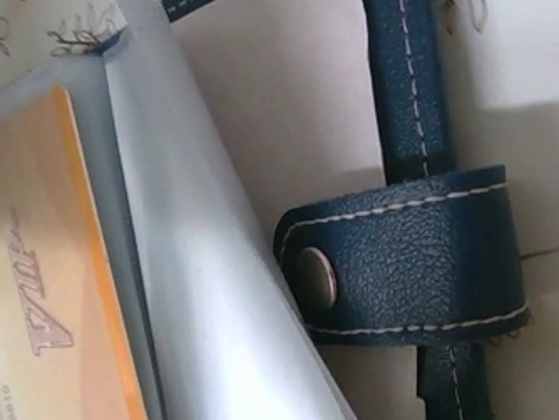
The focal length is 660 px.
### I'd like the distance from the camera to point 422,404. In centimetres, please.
Estimated at 10.3cm.

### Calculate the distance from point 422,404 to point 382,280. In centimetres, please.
Looks like 2.8cm.

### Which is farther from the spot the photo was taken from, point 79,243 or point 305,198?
It's point 79,243.

